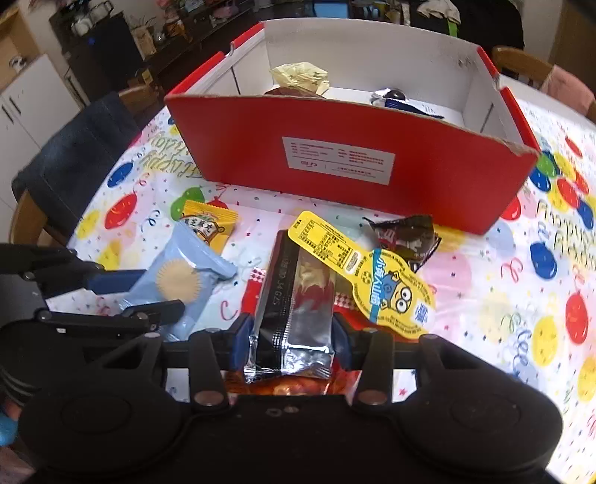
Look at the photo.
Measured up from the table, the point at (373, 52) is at 0.060 m.
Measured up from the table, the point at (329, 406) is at 0.132 m.
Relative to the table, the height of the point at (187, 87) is 0.100 m.
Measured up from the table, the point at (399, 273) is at 0.023 m.
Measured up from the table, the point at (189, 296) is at 0.018 m.
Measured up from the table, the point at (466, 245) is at 0.000 m.
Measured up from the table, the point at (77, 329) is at 0.103 m.
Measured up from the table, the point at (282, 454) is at 0.145 m.
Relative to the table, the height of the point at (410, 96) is 0.000 m.
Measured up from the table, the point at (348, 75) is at 0.020 m.
